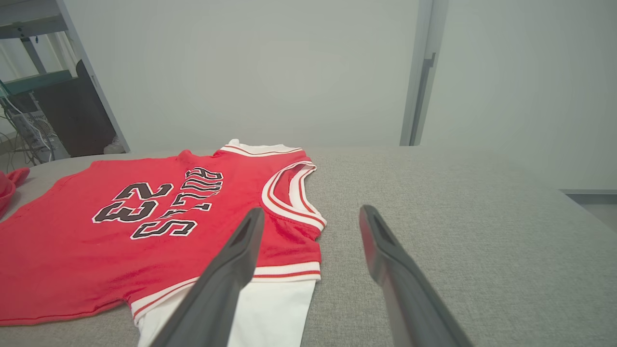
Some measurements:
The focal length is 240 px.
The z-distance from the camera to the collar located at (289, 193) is 31 cm.
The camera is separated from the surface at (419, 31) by 58 cm.
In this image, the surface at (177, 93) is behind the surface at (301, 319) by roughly 54 cm.
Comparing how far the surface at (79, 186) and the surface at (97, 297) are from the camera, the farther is the surface at (79, 186).
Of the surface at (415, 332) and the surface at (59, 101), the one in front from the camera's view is the surface at (415, 332).
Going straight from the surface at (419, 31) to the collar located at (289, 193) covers 58 cm.
